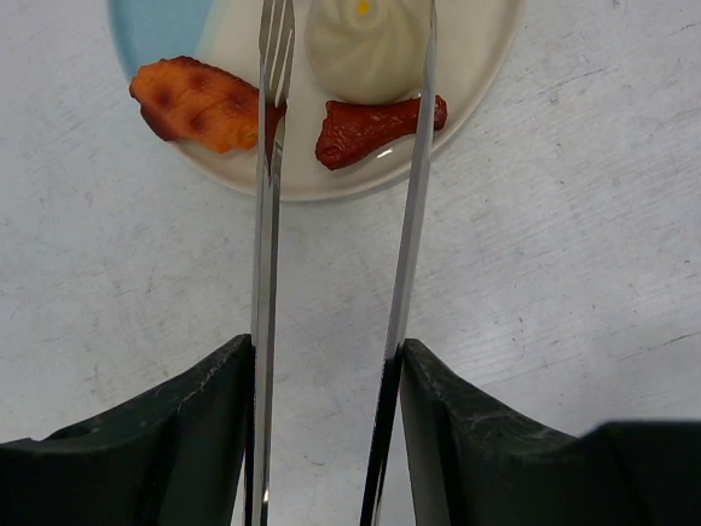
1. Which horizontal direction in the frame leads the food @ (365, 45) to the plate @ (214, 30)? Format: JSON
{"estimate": "left"}
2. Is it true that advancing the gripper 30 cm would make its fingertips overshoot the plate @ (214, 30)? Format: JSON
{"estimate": true}
